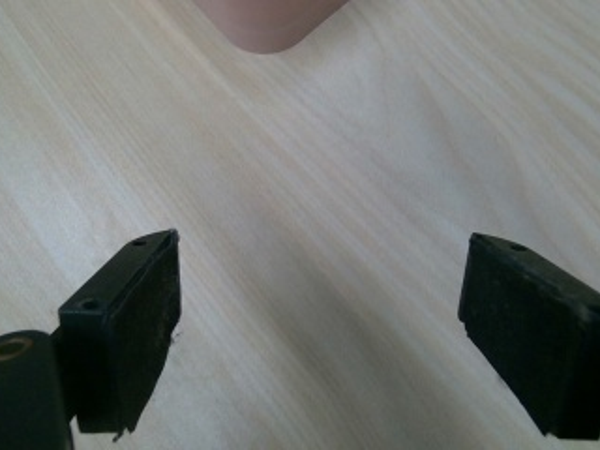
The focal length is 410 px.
What's the distance from my viewpoint to pixel 462,143? Measure in inches. No need to be exact.
The camera is separated from pixel 462,143 by 6 inches.

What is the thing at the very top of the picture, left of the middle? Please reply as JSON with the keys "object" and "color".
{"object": "smooth object with a rounded corner, mostly out of view", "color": "brownish pink"}

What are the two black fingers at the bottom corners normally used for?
They are normally used to grasp and hold objects by closing on them from both sides.

Quick one: depth of pixel 400,291? Measure in inches. No need to be exact.
Pixel 400,291 sits 6 inches from the camera.

Need depth of the point at 269,23 from the camera. Measure in inches. No need to be exact.
The z-distance from the camera to the point at 269,23 is 6 inches.

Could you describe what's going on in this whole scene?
A gripper with two black fingers is held open above a pale surface with a wood-grain pattern. Nothing is between the fingers, and only the rounded corner of a brownish-pink object shows at the top edge.

